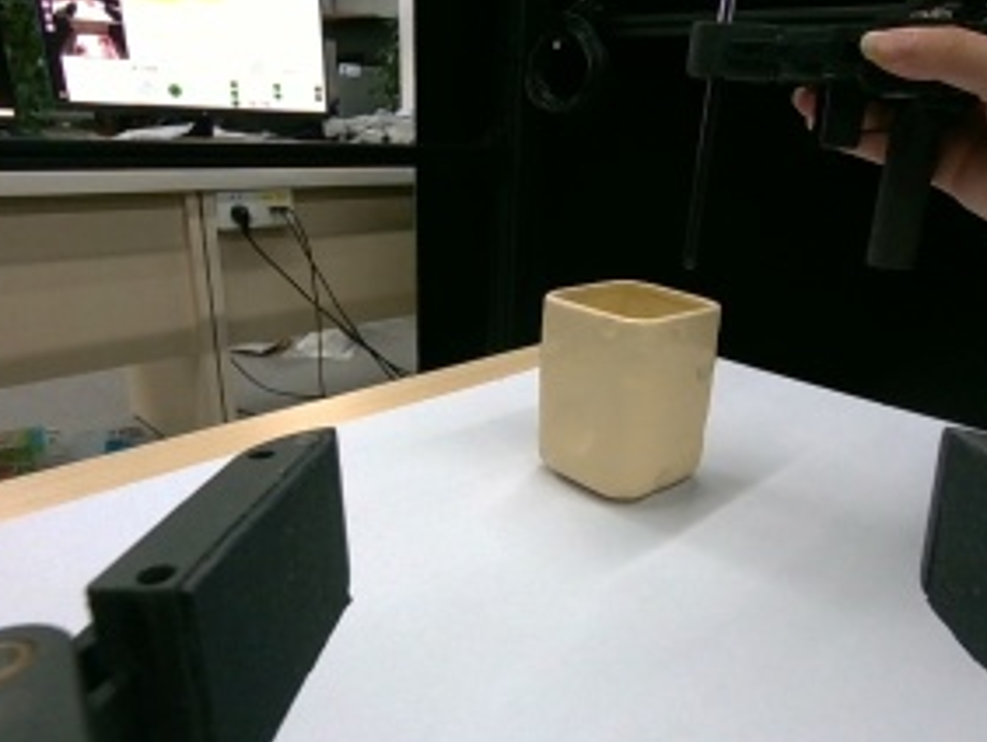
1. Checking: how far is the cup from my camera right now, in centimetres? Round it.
41 cm.
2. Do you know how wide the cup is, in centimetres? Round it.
10 cm.
